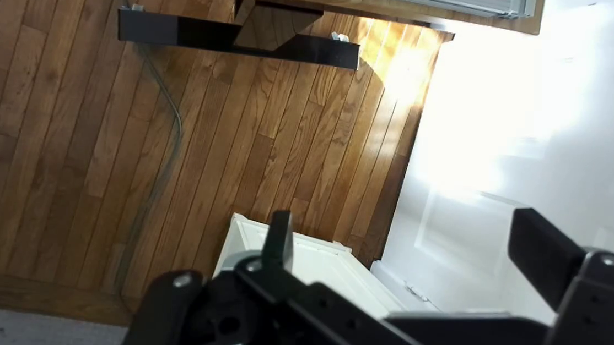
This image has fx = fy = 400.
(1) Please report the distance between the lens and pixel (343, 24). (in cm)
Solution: It's 130.1 centimetres away.
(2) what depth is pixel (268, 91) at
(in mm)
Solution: Its depth is about 1268 millimetres.
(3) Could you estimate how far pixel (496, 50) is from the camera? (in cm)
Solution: Looks like 114.4 centimetres.
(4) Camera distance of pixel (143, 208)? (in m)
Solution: Pixel (143, 208) sits about 1.232 metres away.
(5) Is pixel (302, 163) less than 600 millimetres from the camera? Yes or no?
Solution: no
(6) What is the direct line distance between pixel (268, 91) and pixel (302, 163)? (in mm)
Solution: It comes to 257 millimetres.
